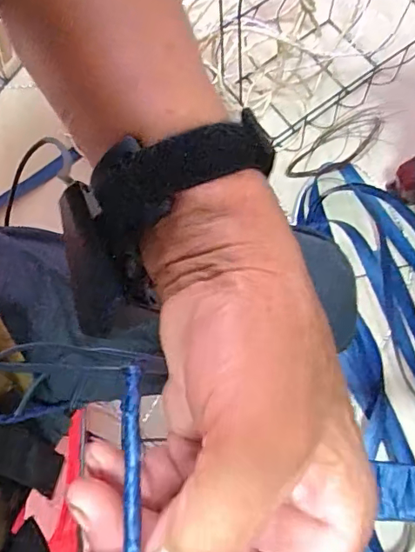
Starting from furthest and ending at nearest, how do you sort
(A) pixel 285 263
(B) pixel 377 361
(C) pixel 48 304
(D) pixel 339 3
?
(D) pixel 339 3 → (B) pixel 377 361 → (C) pixel 48 304 → (A) pixel 285 263

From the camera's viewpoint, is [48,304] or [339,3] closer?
[48,304]

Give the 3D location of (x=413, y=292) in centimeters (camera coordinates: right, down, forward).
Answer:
(32.7, 2.3, 84.3)

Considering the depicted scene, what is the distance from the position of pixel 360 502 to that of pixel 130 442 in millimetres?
69

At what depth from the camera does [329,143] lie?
89.8 cm

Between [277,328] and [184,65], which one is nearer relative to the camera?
[277,328]

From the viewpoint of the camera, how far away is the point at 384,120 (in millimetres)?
883

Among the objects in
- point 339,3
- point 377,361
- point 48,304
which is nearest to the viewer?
point 48,304

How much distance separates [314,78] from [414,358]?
486 millimetres

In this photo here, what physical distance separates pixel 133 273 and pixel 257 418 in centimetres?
11.2

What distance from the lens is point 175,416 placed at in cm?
19.7

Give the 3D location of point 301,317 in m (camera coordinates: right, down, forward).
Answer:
(0.029, 0.012, 0.162)

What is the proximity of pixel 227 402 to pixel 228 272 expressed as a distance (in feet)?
0.147

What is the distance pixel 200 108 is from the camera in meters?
0.185

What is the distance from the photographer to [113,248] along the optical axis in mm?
229

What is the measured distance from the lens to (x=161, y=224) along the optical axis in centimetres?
18.6

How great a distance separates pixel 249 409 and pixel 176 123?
0.104 meters

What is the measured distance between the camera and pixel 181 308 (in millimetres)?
182

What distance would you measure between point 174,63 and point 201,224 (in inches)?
2.49

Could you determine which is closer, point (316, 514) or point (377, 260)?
point (316, 514)

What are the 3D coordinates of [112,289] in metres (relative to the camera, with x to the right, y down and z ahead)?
(-0.044, 0.006, 0.241)

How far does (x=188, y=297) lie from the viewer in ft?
0.593

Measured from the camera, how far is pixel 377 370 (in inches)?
32.37
